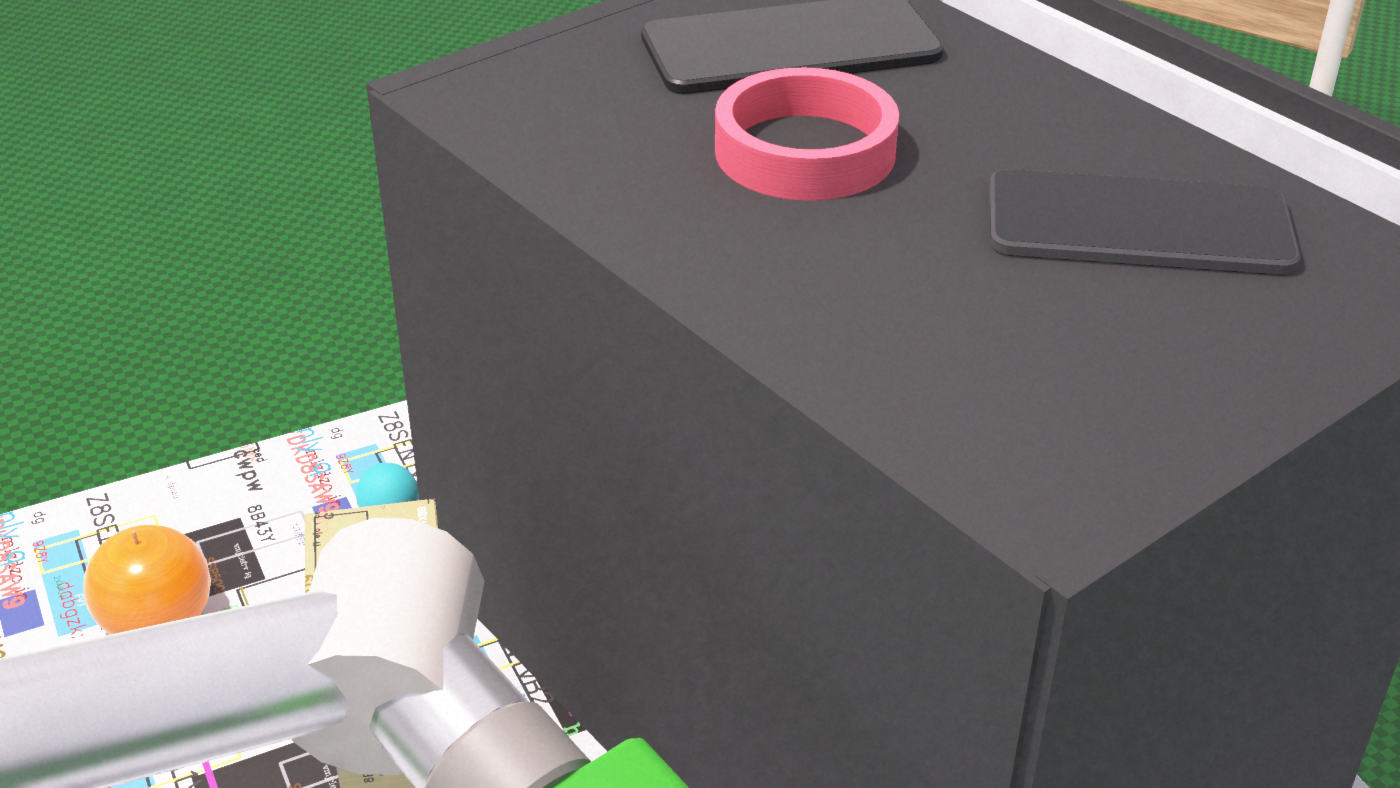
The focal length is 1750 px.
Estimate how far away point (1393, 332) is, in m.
0.781
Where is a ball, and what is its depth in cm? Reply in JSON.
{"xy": [386, 485], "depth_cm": 118.2}
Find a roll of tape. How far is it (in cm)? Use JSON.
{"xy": [804, 165], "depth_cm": 85.3}
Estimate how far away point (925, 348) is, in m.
0.771
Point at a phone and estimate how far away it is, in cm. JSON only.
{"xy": [788, 41], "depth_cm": 98.1}
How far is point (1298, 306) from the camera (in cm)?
79.7
